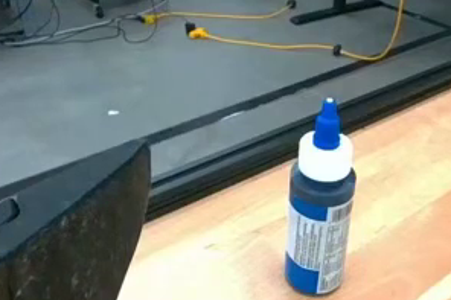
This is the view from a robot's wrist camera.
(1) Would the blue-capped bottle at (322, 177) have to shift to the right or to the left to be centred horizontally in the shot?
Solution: left
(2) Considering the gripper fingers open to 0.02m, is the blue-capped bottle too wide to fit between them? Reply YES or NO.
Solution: YES
